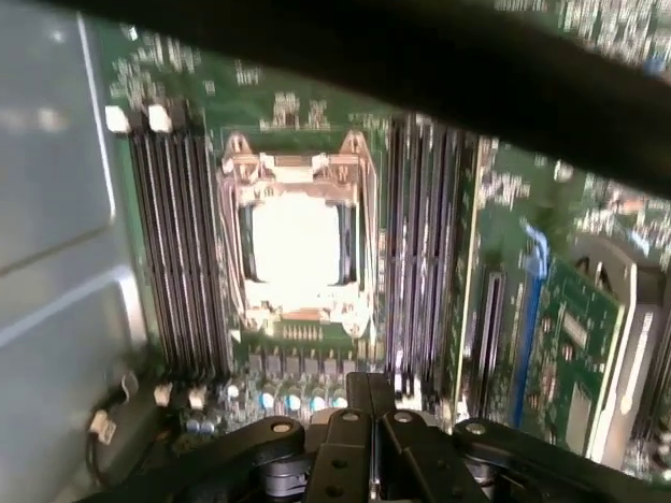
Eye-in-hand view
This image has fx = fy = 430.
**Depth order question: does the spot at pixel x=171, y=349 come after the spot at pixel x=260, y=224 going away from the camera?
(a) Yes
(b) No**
(a) Yes

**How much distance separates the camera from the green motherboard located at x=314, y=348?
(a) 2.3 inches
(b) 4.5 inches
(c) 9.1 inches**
(c) 9.1 inches

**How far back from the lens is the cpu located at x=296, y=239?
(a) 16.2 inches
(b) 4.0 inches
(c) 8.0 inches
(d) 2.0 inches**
(c) 8.0 inches

